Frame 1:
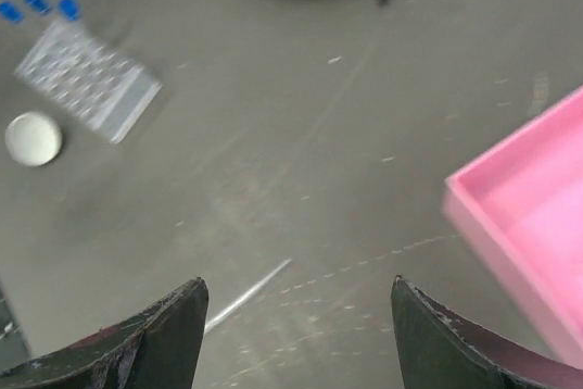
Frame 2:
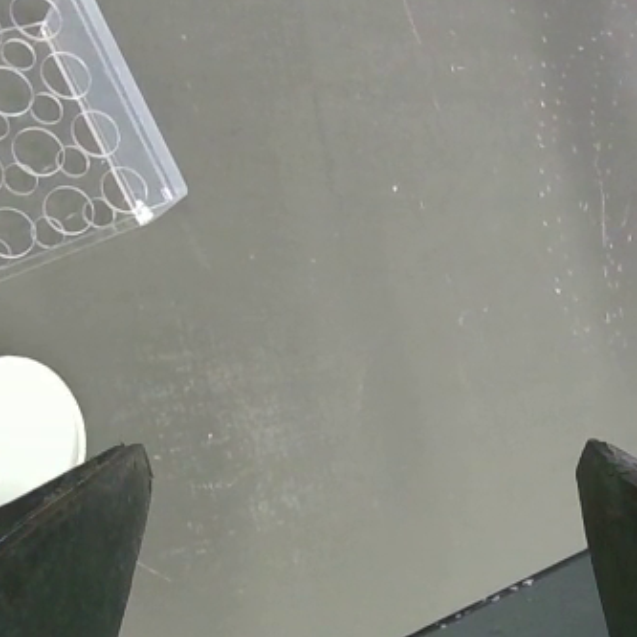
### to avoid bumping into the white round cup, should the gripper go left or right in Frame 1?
Right

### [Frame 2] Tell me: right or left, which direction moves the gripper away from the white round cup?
Right

